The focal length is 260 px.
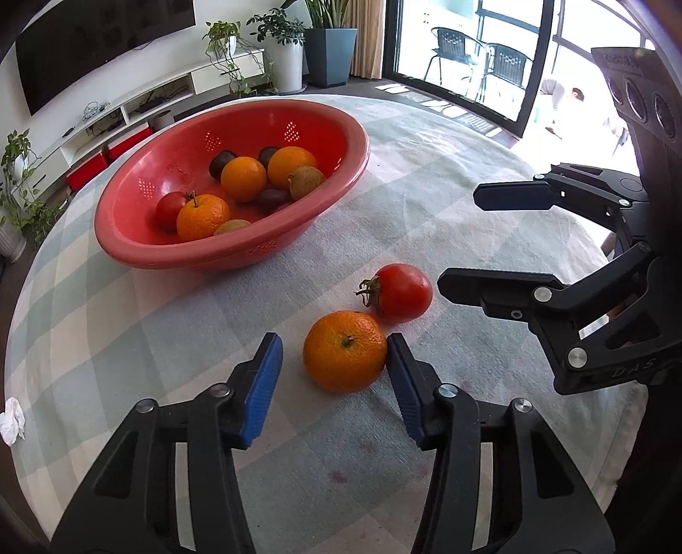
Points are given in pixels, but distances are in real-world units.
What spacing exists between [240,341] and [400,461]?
0.106 metres

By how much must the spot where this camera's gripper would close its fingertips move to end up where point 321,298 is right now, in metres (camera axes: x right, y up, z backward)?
(-0.006, 0.020, -0.022)

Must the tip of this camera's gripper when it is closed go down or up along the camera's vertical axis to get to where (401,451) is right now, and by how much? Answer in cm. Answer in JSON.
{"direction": "down", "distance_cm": 5.1}

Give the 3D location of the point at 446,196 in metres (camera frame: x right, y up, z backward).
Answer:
(0.098, 0.066, -0.206)

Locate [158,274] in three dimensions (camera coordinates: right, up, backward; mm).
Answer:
(-127, -1, -162)

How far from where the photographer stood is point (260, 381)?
0.084 m

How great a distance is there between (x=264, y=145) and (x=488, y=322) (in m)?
0.237

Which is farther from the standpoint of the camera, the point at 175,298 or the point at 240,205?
the point at 240,205

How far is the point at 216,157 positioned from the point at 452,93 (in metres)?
2.367

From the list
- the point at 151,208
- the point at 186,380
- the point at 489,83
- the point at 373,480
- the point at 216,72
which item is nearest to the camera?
the point at 373,480

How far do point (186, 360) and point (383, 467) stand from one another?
120 millimetres

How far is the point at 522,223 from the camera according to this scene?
7.48 inches

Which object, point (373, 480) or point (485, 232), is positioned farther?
point (485, 232)

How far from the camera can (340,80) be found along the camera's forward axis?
182.4 centimetres

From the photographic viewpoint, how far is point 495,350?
0.426 ft

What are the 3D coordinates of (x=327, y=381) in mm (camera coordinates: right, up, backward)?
(-3, -47, -108)

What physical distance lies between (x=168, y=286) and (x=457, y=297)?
0.580 feet

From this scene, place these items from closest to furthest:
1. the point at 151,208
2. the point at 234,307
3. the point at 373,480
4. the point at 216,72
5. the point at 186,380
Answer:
the point at 373,480 → the point at 186,380 → the point at 234,307 → the point at 151,208 → the point at 216,72

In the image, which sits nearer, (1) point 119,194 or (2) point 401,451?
(2) point 401,451

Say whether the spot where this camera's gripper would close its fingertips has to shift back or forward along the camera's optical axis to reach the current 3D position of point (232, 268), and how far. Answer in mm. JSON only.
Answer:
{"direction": "forward", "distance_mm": 20}

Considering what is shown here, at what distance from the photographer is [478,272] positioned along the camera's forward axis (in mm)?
102

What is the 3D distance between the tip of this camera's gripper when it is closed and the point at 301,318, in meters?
0.025

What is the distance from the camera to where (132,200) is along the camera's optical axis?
6.13 inches

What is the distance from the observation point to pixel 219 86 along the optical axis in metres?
1.327

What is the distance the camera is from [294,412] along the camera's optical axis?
4.56 inches

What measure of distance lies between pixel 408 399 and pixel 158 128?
2092 mm

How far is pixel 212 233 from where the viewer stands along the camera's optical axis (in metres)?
0.159
